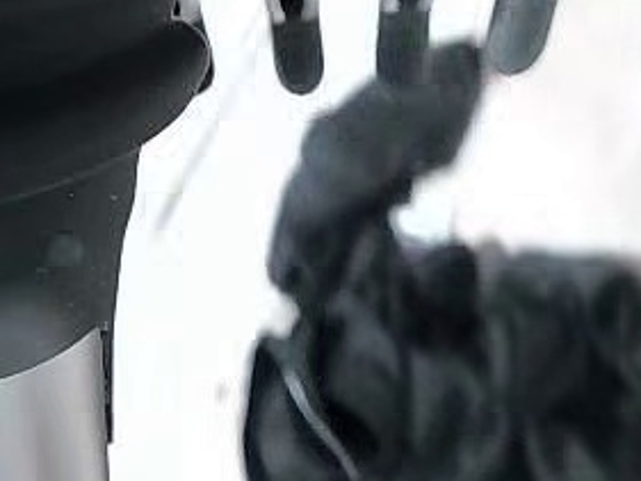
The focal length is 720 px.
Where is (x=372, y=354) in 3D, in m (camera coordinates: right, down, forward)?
(0.028, 0.061, 0.379)

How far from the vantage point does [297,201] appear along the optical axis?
1.644 feet

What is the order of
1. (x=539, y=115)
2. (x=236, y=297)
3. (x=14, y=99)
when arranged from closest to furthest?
(x=14, y=99) → (x=539, y=115) → (x=236, y=297)

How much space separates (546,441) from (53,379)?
10.26 inches

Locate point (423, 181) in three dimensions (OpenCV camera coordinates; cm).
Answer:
(6.1, -3.5, 42.9)

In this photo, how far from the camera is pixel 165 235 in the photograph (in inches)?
33.21

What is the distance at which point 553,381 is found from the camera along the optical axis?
299mm

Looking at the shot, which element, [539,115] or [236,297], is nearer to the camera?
[539,115]

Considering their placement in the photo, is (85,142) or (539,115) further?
(539,115)

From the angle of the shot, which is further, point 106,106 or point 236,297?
point 236,297

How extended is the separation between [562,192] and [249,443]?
23.6cm

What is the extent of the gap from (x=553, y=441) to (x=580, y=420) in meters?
0.014

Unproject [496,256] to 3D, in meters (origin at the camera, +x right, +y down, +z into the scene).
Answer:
(0.088, 0.008, 0.361)

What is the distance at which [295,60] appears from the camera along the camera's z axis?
184 millimetres

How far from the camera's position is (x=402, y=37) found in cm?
18.0

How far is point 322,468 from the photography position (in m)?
0.370

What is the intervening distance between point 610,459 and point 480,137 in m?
0.196

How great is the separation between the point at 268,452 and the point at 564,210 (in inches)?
8.20

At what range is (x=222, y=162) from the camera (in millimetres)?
746

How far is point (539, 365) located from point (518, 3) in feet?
0.634

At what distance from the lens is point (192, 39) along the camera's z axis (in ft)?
0.224

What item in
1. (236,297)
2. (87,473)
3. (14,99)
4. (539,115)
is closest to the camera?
(14,99)

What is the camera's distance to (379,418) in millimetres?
355
